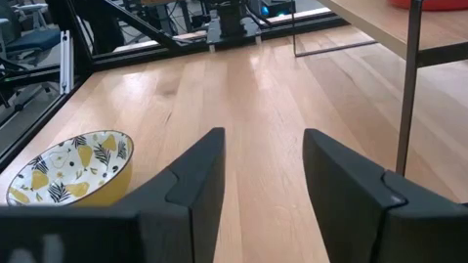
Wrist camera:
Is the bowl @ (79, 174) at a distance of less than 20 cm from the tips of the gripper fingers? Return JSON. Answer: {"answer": false}
